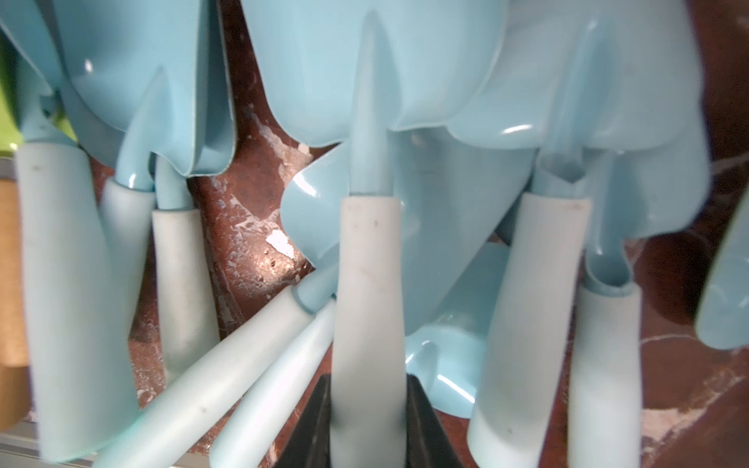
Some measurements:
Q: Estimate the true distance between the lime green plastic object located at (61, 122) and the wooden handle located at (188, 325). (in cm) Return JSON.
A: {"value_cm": 9}
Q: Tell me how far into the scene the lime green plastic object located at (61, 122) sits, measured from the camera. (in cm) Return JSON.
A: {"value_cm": 10}
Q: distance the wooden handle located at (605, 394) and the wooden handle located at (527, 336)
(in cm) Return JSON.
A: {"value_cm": 6}
